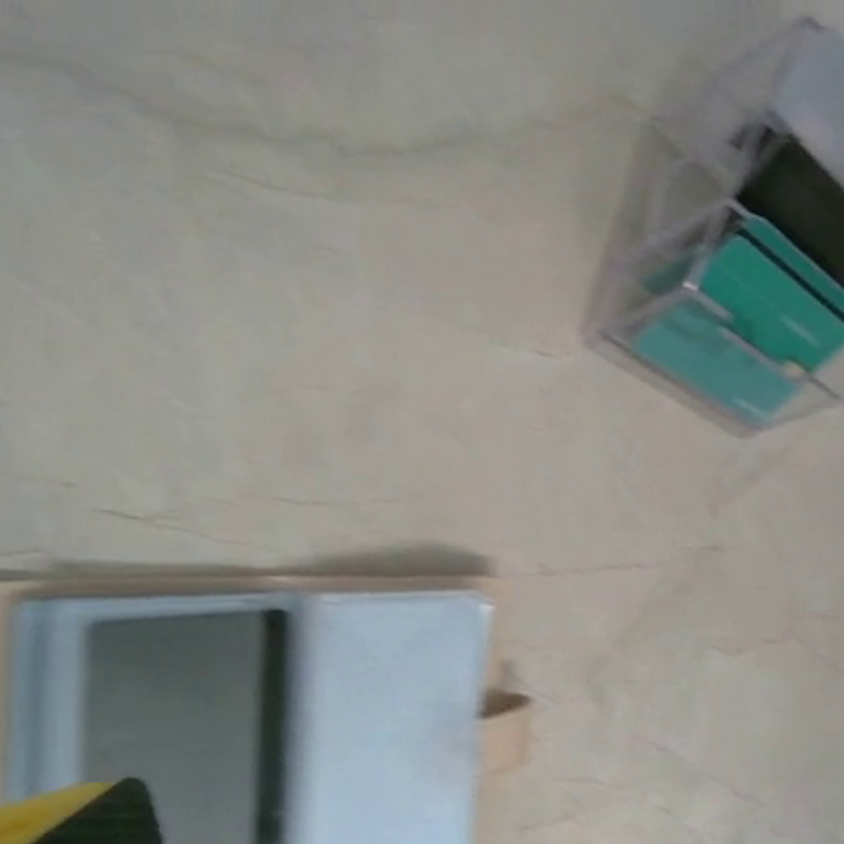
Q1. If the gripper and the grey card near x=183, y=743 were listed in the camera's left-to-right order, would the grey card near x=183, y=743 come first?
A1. yes

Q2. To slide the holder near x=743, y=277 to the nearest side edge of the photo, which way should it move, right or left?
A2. right

